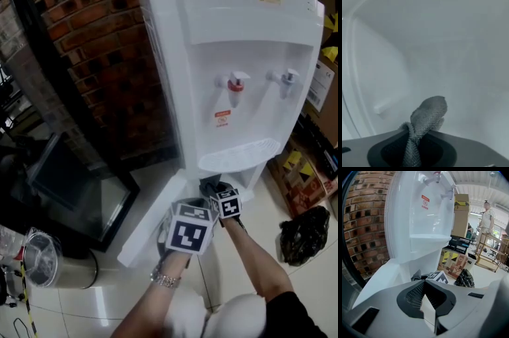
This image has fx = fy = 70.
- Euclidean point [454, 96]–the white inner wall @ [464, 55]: 11.4cm
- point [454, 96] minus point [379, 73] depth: 3.3cm
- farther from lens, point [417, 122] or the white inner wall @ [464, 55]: The white inner wall @ [464, 55]
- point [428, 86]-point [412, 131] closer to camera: Point [412, 131]
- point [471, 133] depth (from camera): 18.6cm
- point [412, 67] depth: 18.7cm
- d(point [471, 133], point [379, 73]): 33.8cm
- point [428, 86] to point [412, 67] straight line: 6.7cm
